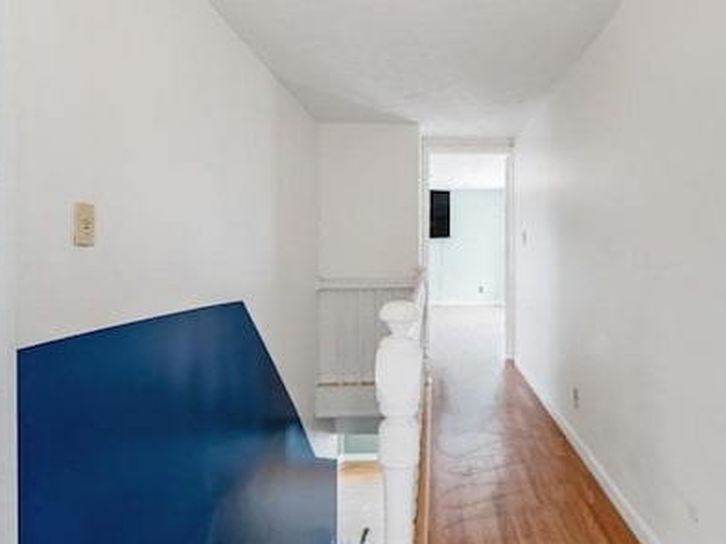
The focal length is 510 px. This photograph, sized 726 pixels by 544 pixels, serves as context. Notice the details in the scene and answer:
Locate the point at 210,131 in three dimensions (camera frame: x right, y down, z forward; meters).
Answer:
(-0.66, -0.63, 2.42)

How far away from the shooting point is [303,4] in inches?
92.3

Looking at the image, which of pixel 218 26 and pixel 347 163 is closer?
pixel 218 26

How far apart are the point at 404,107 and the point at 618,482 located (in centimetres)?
299

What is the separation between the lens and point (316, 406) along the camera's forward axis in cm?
447

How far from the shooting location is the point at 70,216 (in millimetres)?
1507

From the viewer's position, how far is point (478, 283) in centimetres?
1049

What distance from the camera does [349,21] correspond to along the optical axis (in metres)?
2.49

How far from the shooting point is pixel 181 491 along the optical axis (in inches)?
81.7

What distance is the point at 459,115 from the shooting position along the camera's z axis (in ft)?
13.5

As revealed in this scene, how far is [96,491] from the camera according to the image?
1564mm

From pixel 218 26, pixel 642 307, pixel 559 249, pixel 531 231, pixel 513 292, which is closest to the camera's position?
pixel 642 307

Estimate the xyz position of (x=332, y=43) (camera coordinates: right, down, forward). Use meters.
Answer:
(-0.14, -1.23, 2.78)

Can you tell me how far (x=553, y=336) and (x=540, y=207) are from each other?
102 centimetres

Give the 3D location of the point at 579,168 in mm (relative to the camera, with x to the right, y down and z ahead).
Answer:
(1230, -584, 2736)

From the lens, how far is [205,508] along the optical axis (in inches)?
89.8

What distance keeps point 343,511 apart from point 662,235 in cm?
464

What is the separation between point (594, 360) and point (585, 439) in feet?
1.56

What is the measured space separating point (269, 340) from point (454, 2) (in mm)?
2172

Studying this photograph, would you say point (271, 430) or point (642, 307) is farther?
point (271, 430)

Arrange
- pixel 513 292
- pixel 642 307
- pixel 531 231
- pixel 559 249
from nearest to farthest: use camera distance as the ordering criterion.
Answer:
pixel 642 307 < pixel 559 249 < pixel 531 231 < pixel 513 292

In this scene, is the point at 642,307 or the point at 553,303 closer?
the point at 642,307

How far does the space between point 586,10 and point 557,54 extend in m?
0.54
